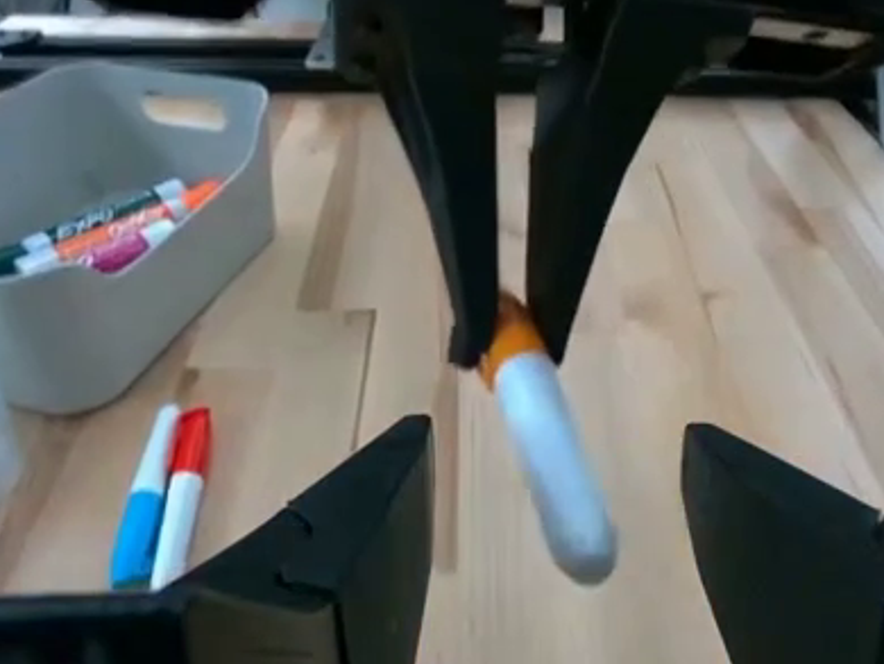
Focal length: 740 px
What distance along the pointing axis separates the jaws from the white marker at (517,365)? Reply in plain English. The white marker at (517,365) is 3.4 centimeters ahead.
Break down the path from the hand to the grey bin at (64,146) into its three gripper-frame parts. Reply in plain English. 26.8 centimeters to the left, 0.7 centimeters up and 34.0 centimeters forward from the fingertips.
